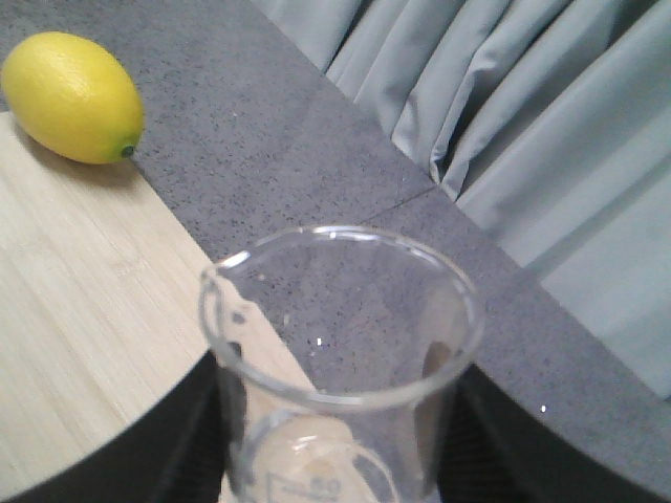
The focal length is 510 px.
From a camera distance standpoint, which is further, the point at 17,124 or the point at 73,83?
the point at 17,124

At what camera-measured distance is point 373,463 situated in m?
0.088

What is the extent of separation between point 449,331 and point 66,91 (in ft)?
0.857

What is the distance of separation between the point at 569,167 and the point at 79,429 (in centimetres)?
48.3

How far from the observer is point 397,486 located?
0.296 feet

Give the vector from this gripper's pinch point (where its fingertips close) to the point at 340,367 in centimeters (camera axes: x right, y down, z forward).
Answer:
(0.0, -0.2, 0.5)

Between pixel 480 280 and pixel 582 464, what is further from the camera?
pixel 480 280

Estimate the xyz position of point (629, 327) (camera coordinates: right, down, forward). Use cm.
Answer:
(29.2, 8.8, 52.2)

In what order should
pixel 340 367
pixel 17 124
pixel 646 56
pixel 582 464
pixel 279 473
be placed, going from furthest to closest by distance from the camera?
pixel 646 56
pixel 17 124
pixel 340 367
pixel 279 473
pixel 582 464

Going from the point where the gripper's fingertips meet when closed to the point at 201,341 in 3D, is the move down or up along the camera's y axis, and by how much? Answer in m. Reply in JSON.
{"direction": "down", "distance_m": 0.023}

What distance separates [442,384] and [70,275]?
23.4 cm

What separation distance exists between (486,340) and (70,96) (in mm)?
357

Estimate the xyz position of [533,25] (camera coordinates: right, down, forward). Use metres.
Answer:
(0.178, -0.197, 0.475)

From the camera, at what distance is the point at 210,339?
0.327 feet

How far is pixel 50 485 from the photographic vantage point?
0.064 metres

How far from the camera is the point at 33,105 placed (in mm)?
276

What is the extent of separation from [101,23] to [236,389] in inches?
18.17

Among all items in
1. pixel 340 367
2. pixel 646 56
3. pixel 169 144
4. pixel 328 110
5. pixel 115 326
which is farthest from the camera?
pixel 328 110

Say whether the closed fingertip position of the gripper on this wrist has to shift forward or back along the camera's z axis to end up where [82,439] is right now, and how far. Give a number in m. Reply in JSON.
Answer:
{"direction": "forward", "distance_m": 0.101}

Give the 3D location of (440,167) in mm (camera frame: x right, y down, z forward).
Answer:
(116, -84, 586)

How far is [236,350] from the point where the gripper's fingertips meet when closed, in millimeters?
26

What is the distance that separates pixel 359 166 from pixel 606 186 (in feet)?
0.813

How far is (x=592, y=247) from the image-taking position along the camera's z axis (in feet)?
1.807

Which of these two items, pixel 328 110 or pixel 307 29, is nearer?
pixel 328 110

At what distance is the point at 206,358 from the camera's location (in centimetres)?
10.4

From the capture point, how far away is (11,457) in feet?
0.659

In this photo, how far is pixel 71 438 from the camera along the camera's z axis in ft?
0.710
